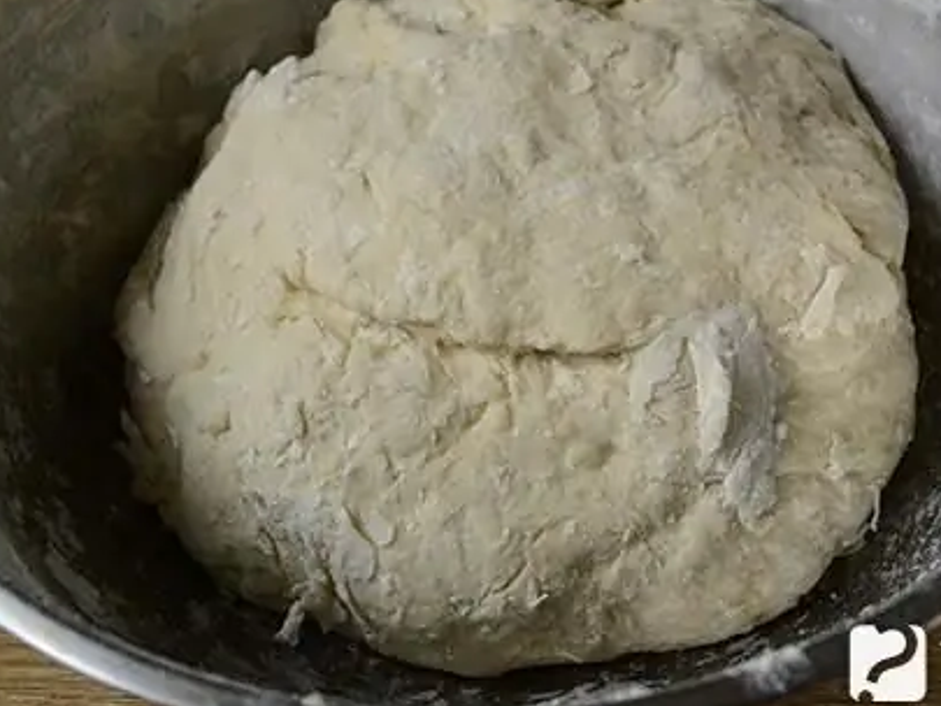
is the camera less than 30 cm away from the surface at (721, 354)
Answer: Nope
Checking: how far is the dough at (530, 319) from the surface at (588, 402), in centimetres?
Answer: A straight line from the dough at (530, 319) to the surface at (588, 402) would be 2.0 cm long.
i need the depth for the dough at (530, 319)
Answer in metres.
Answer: Looking through the camera, the dough at (530, 319) is about 0.536 m away.
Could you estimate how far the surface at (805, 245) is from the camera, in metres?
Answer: The depth of the surface at (805, 245) is 0.548 m.
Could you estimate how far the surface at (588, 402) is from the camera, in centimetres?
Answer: The estimated depth of the surface at (588, 402) from the camera is 53.3 cm.
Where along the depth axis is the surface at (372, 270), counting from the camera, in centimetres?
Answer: From the lens, the surface at (372, 270) is about 54.2 cm away.
